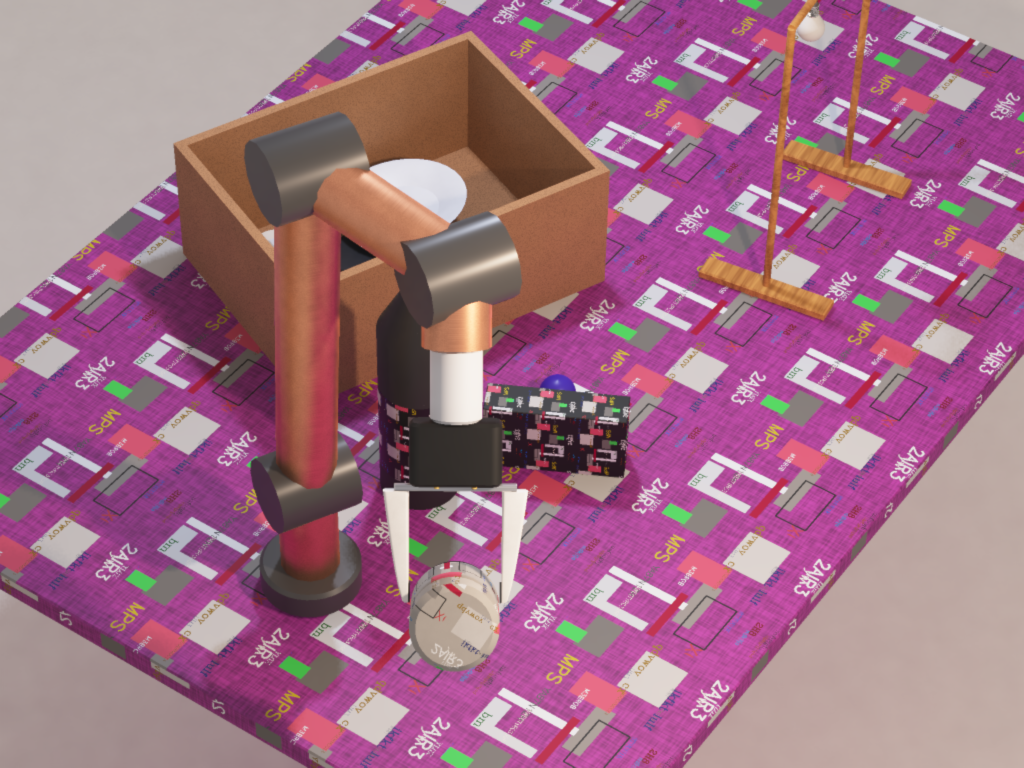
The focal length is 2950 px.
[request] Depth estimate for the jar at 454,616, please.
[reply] 2.66 meters
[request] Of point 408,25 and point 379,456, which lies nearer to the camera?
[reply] point 379,456
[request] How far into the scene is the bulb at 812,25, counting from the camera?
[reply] 3.24 meters
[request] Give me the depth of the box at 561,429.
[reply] 3.20 meters
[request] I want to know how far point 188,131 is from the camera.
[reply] 4.87 meters
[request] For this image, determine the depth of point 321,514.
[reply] 3.00 meters
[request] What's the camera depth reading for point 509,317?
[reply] 3.41 meters
